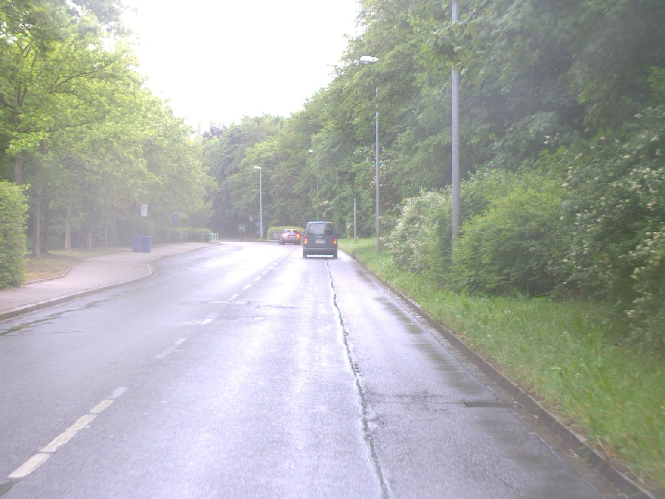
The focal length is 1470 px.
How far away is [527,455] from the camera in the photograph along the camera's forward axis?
1008 cm

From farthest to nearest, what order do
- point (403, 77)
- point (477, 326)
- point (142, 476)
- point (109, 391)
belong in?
point (403, 77), point (477, 326), point (109, 391), point (142, 476)

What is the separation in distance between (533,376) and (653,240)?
161 centimetres

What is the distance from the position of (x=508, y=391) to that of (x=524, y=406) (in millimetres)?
961

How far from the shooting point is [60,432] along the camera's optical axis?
10673 mm

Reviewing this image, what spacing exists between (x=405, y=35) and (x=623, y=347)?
46156 mm

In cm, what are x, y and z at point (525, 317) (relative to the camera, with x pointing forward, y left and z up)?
(1776, -231, -81)

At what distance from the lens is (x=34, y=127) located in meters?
49.8

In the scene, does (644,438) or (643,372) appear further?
(643,372)

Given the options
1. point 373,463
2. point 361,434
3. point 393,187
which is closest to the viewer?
point 373,463

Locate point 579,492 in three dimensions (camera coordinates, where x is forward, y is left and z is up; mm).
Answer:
(8677, -1447, -1416)

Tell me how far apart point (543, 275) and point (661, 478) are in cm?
1445

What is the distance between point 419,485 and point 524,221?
1359 centimetres

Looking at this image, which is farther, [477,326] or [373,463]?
[477,326]

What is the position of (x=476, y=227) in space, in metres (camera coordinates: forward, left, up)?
(27.07, -2.64, 0.41)

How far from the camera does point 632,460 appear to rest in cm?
887

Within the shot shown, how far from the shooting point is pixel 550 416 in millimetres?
11750

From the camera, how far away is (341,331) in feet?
68.9

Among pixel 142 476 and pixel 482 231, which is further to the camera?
pixel 482 231

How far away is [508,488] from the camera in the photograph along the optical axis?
8871 mm

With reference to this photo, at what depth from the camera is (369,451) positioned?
32.8 feet

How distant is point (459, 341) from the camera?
1963 cm

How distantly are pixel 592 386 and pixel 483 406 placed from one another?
5.18ft
